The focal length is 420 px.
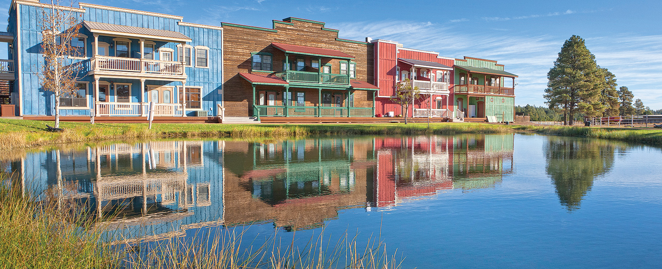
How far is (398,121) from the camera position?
41141 millimetres

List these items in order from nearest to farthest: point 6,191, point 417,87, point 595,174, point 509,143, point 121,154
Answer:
1. point 6,191
2. point 595,174
3. point 121,154
4. point 509,143
5. point 417,87

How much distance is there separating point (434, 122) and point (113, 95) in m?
28.4

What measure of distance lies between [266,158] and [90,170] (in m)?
5.69

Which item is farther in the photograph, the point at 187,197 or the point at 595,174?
the point at 595,174

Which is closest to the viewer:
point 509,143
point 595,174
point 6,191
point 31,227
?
point 31,227

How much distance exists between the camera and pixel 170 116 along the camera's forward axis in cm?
2975

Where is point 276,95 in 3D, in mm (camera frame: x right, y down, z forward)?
(-4763, -3340, 36561)

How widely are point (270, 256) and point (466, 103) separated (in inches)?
1969

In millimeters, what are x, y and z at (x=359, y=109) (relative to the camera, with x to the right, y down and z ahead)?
(2714, -2382, 40083)

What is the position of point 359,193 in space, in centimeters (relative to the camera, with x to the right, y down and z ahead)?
(64, 131, 949)

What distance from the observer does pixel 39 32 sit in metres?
26.7

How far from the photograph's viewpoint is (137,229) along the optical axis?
20.2ft

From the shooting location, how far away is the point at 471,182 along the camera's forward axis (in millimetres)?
11111

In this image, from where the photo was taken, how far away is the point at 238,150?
1769 cm

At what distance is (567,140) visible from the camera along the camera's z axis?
27065 millimetres

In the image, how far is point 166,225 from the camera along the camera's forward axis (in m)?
6.49

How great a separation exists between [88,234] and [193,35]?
98.9 feet

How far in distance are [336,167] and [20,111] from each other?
925 inches

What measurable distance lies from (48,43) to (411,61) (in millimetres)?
32109

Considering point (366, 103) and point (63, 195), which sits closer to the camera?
point (63, 195)

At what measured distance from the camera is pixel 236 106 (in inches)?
1353

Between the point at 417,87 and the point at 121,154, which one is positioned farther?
the point at 417,87
